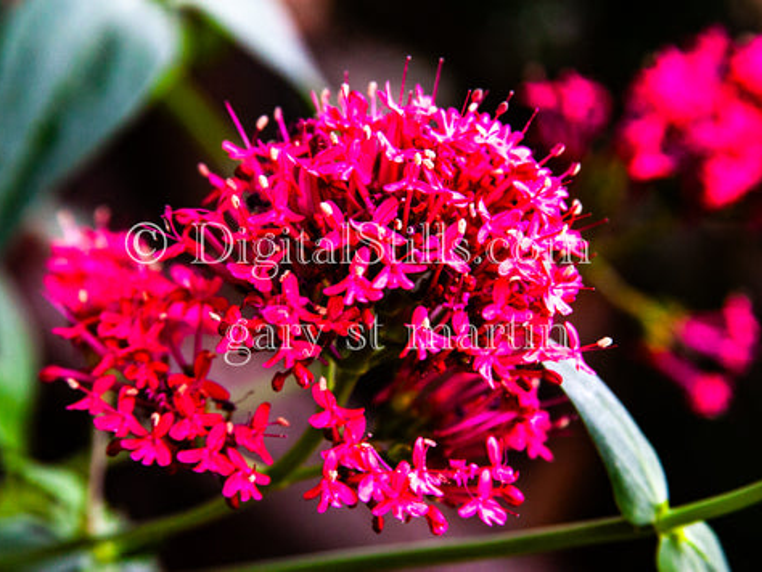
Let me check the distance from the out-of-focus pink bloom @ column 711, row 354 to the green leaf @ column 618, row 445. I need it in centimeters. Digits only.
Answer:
6.7
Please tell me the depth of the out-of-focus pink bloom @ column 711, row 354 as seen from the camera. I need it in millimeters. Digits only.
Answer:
189
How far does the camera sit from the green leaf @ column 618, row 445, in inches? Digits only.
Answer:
5.0
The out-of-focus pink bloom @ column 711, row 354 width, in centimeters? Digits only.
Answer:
1.2
